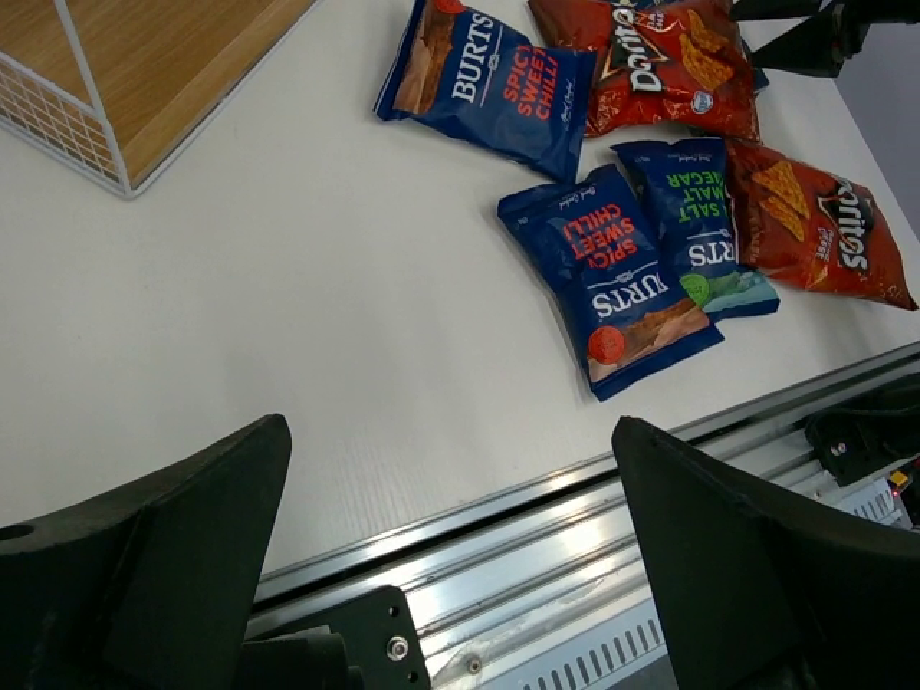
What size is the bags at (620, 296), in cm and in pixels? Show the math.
True size ≈ 17.8 cm
Opposite edges: (560, 184), (660, 370)
Size in pixels = √((660 − 560)² + (370 − 184)²) = 211 px
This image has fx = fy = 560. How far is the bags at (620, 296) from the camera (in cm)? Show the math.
Distance = focal length × true size / size in pixels = 560 × 17.8 / 211 = 47.2 cm
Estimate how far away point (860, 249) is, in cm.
57.0
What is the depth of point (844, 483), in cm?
51.6
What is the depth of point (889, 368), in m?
0.604
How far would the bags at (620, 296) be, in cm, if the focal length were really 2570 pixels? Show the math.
Distance = focal length × true size / size in pixels = 2570 × 17.8 / 211 = 216.8 cm
